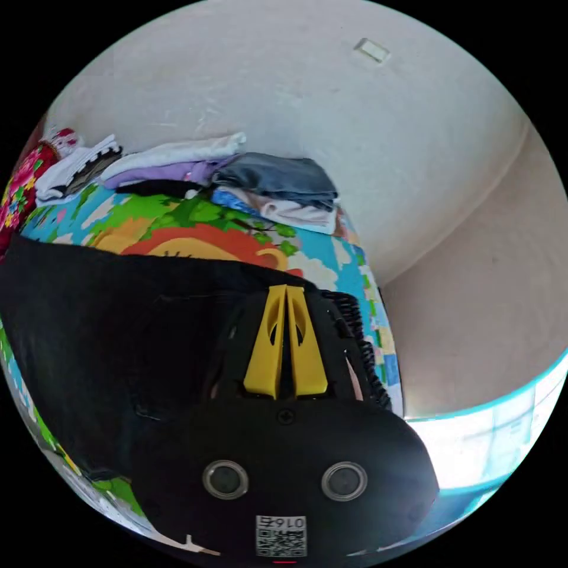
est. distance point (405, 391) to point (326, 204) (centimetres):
135.7
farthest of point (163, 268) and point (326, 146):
point (326, 146)
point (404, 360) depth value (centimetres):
99.5
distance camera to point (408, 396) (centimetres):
86.7
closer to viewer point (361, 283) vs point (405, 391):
point (361, 283)
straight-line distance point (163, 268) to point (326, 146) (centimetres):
66.6
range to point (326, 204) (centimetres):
38.4
